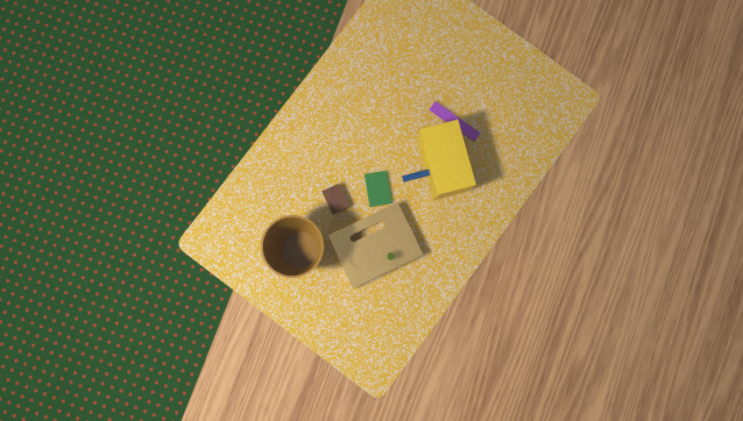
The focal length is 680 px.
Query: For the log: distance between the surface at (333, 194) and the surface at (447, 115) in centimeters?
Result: 21
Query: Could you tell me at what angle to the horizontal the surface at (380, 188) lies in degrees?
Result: 0
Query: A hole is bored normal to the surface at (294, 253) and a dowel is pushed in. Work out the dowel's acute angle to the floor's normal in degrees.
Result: 0
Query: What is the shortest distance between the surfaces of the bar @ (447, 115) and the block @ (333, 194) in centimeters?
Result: 18
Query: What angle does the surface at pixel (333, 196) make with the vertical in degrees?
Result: 90
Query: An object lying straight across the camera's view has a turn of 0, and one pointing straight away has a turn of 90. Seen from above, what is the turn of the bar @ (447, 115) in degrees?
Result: 36
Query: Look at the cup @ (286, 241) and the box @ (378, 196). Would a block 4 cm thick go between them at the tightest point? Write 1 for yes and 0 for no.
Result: 1
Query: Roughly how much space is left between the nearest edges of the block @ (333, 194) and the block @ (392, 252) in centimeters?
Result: 3
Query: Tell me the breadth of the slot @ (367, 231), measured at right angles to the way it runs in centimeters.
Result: 1
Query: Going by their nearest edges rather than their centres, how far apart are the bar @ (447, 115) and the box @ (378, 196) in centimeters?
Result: 12
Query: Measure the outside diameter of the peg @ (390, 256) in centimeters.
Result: 1
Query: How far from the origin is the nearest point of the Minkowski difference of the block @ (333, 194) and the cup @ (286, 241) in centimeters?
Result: 4
